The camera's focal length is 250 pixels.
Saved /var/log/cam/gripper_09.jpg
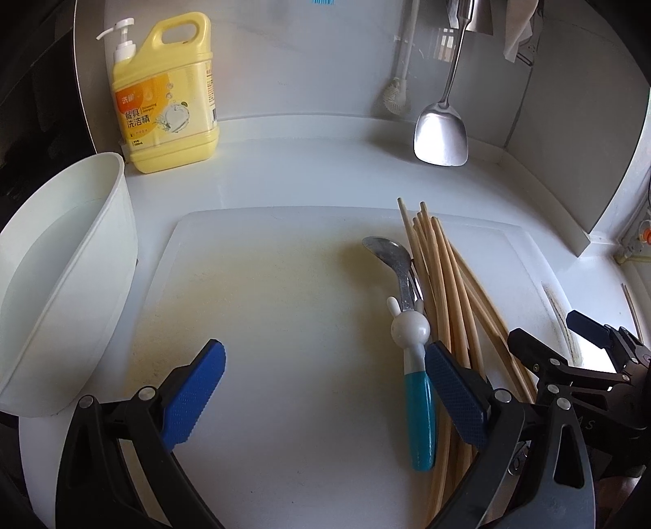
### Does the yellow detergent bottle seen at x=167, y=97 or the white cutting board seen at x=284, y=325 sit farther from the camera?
The yellow detergent bottle

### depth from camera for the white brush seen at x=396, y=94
29.6 cm

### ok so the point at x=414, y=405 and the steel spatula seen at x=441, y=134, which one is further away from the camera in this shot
The steel spatula seen at x=441, y=134

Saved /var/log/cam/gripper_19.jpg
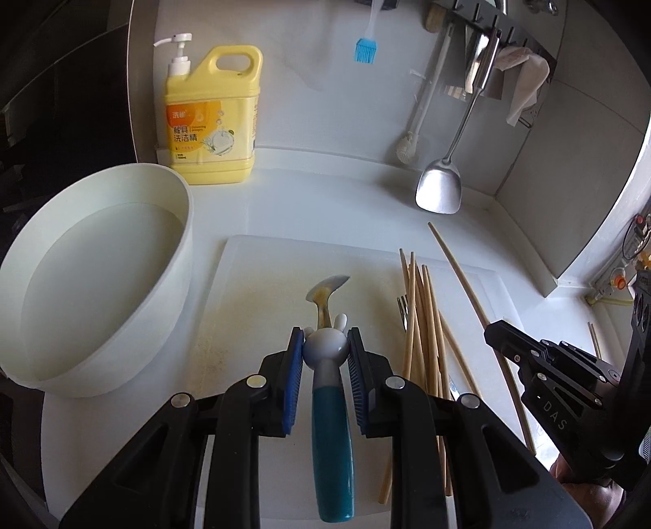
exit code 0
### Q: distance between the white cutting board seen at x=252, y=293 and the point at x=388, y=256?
16.4 cm

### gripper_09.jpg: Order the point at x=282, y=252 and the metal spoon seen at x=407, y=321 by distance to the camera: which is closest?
The metal spoon seen at x=407, y=321

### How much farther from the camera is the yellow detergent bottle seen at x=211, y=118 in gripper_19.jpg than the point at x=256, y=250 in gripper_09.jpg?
8.3 cm

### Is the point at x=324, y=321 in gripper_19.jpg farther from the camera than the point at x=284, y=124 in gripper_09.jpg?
No

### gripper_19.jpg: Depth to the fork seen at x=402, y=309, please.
23.0 cm

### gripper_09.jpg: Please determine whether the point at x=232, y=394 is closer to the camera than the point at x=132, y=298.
Yes

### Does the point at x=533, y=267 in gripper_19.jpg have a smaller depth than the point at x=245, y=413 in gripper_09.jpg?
No

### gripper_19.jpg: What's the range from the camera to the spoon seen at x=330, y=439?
7.7 cm

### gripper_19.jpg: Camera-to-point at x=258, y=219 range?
31.2 cm

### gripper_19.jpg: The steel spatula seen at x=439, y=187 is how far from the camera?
37.9 cm

